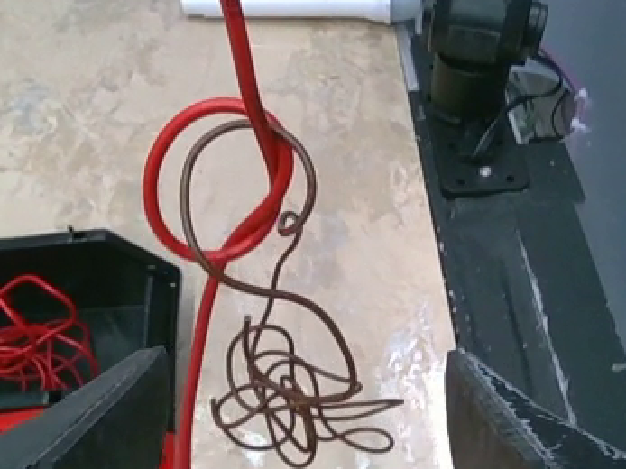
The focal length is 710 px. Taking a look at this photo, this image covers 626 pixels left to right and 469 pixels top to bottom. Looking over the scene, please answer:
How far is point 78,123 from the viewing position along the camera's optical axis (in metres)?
0.63

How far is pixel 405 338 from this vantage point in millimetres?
489

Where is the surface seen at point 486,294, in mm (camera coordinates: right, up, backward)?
(126, -44, -505)

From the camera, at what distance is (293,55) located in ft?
2.23

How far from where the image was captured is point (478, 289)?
1.664 feet

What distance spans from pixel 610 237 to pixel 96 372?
38.5 centimetres

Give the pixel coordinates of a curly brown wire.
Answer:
(298, 392)

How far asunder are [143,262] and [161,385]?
0.34 meters

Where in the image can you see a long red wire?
[228, 159]

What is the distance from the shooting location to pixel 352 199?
1.863 feet

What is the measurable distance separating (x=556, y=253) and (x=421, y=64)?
23.9 cm

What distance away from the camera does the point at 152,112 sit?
2.083ft

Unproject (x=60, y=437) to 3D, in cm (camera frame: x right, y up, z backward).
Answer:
(-3.5, -2.8, -9.7)

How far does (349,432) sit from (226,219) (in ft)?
0.65

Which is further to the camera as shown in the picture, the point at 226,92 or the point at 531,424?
the point at 226,92

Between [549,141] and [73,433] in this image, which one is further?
[549,141]

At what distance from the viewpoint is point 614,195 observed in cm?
55.4

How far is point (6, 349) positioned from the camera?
44.2 cm

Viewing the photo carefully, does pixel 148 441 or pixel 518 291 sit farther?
pixel 518 291
